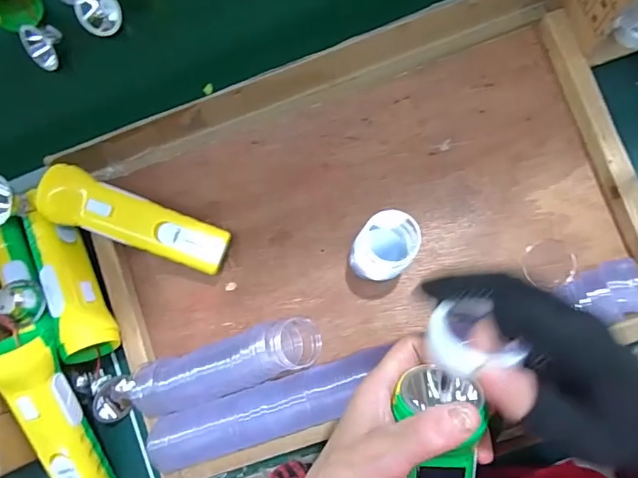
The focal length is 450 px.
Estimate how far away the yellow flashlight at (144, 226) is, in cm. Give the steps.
Edge pixels: (37, 184), (224, 259)
Physical size: about 18.2 cm
Apparent size = sqrt((224 - 37)^2 + (259 - 184)^2) = 201 px
Distance = focal length * physical size / apparent size = 450 * 18.2 / 201 = 40.7 cm
